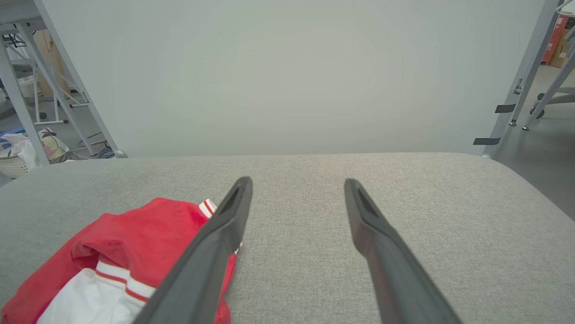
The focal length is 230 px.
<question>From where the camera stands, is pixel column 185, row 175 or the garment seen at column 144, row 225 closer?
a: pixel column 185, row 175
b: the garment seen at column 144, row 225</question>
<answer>b: the garment seen at column 144, row 225</answer>
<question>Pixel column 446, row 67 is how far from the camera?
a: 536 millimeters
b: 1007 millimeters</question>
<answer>a: 536 millimeters</answer>
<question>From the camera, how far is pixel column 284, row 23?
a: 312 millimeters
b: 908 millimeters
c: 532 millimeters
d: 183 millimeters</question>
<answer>c: 532 millimeters</answer>
